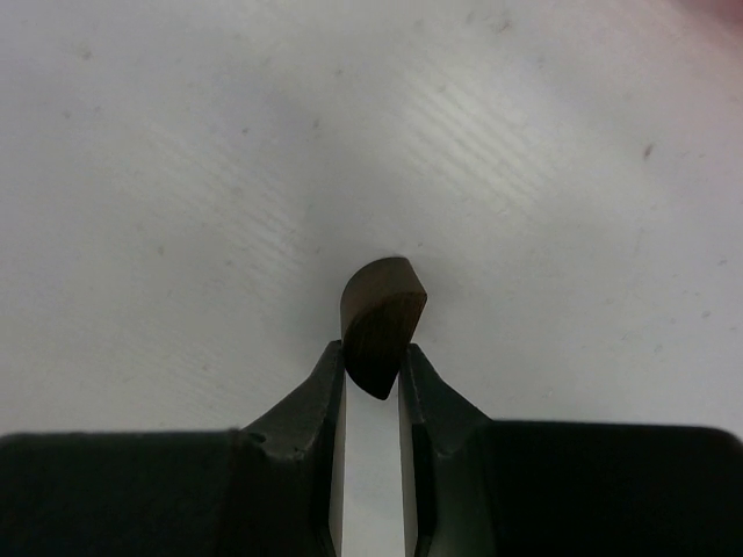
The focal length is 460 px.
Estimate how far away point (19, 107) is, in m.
0.127
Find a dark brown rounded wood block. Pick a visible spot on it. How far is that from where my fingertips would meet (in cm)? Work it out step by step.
Where the fingertips would meet: pixel (376, 340), depth ≈ 14.9 cm
Dark brown rounded wood block: pixel (381, 322), depth ≈ 12.5 cm
Forward = object depth - fingertip depth = 12.5 - 14.9 = -2.4 cm
Right of the fingertips ≈ 0.2 cm
Down from the fingertips ≈ -0.8 cm
Distance = √(forward² + right² + down²) = √((-2.4)² + 0.2² + (-0.8)²) = 2.5 cm
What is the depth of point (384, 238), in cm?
14.4
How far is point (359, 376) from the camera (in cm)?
13.4
